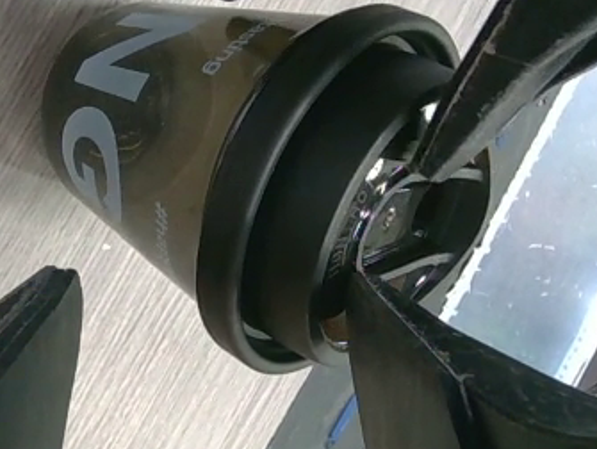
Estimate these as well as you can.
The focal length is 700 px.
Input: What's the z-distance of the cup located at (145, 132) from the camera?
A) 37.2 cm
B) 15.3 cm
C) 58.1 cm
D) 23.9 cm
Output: B
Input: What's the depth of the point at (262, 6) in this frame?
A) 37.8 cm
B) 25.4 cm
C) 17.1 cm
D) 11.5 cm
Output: B
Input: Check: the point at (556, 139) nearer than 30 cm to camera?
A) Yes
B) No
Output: B
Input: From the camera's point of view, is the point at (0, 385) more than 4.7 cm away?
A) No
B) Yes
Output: B
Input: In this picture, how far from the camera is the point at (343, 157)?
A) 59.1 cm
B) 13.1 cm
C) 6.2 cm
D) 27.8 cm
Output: B
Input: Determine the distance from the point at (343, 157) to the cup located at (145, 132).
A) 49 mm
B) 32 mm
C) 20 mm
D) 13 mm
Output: A
